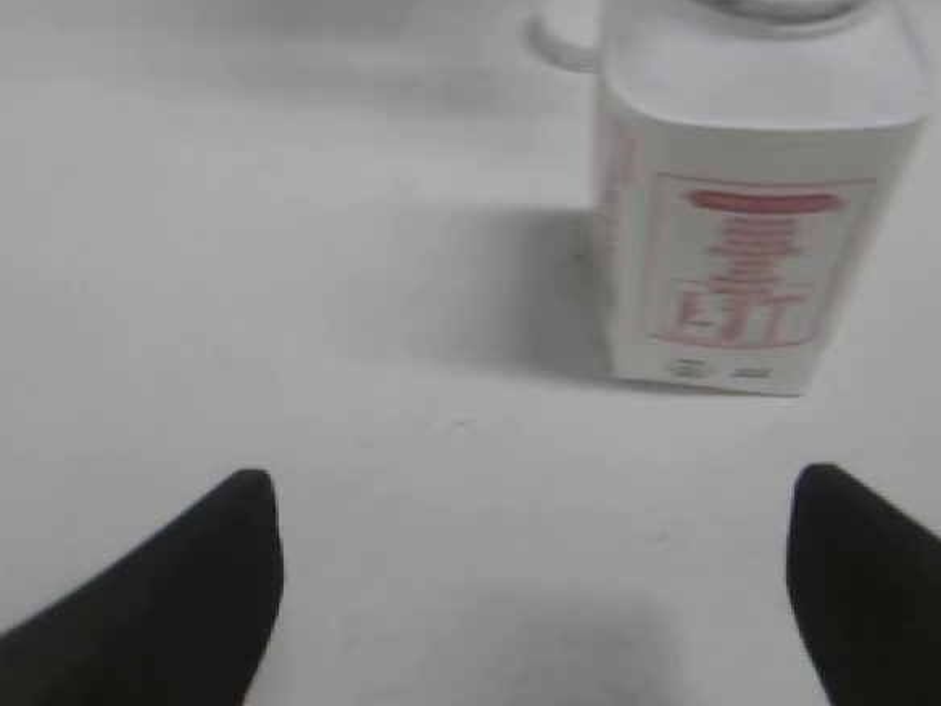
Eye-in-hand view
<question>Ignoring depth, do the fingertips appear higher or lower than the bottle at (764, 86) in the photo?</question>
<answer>Lower</answer>
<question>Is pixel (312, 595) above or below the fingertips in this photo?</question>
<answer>Below</answer>
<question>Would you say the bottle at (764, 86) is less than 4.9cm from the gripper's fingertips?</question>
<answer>No</answer>
